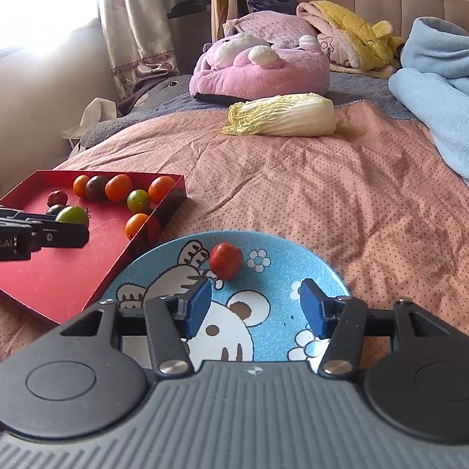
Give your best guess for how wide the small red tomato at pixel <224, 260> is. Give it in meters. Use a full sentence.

To grasp the small red tomato at pixel <224, 260>, the gripper must open about 0.03 metres.

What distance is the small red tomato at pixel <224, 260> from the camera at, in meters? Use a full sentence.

Looking through the camera, the small red tomato at pixel <224, 260> is about 0.23 metres away.

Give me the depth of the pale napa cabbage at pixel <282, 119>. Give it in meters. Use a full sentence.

The z-distance from the camera to the pale napa cabbage at pixel <282, 119> is 0.45 metres.

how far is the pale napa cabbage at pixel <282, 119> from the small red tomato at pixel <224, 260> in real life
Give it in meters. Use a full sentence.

The distance from the small red tomato at pixel <224, 260> to the pale napa cabbage at pixel <282, 119> is 0.31 metres.

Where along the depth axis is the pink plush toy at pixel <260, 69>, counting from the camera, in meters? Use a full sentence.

The camera sees the pink plush toy at pixel <260, 69> at a depth of 0.53 metres.

